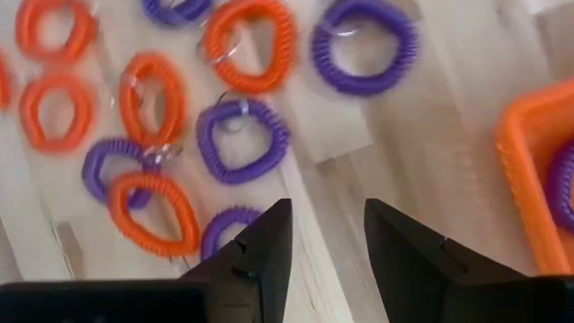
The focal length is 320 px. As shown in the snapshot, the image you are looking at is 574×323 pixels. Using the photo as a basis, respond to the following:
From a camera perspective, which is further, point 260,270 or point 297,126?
point 297,126

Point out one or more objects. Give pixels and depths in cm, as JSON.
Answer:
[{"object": "purple keychain", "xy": [240, 138], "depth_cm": 18.7}, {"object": "orange keychain", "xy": [246, 39], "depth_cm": 17.9}]

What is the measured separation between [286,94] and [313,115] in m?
0.020

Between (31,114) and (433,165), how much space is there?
0.250m

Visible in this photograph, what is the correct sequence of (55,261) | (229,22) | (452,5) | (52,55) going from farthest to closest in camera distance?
(55,261), (52,55), (229,22), (452,5)

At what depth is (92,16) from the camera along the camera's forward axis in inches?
7.97

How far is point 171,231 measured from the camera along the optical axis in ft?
0.669

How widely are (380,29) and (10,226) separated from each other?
288mm

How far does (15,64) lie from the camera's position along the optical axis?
0.224 metres

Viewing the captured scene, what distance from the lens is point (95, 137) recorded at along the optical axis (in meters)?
0.214

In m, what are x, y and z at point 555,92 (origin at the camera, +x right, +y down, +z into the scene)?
(0.085, -0.022, 0.095)

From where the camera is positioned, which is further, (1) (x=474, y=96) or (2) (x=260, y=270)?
(1) (x=474, y=96)

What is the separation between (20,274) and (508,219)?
0.326m

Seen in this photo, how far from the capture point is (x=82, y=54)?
8.21 inches

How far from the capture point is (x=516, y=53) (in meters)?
0.146

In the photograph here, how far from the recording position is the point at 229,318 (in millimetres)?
42

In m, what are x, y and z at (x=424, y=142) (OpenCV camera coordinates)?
(0.071, -0.010, 0.161)

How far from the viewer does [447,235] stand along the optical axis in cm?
16.3
